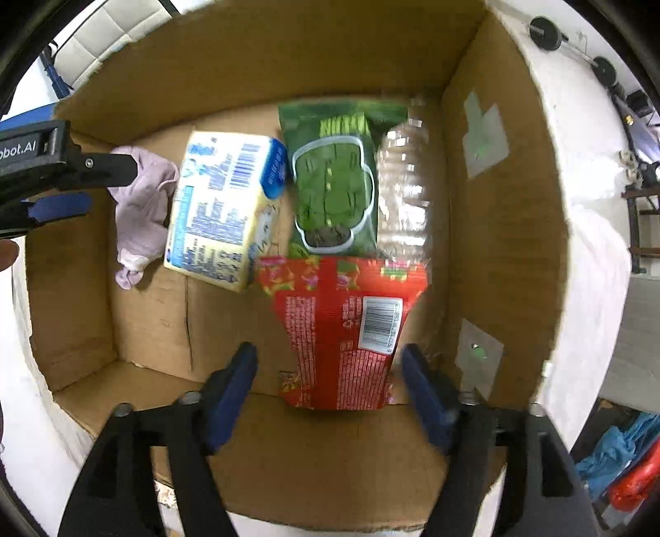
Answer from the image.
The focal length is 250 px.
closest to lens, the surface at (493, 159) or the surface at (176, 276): The surface at (493, 159).
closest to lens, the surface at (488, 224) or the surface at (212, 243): The surface at (488, 224).
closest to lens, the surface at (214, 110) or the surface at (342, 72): The surface at (342, 72).
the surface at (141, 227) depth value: 6 inches.
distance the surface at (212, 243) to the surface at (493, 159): 6 inches.
